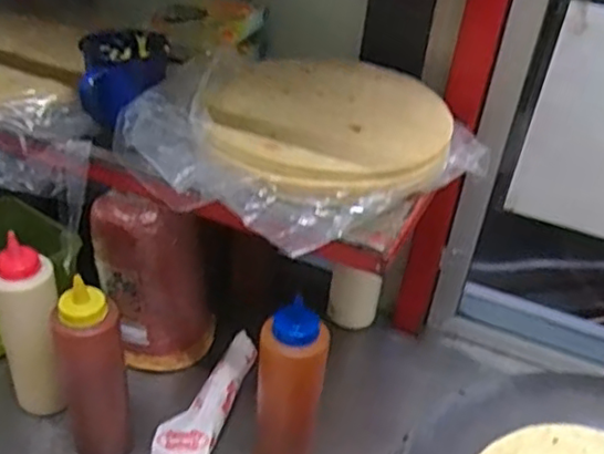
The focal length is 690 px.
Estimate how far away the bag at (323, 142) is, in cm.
58.7
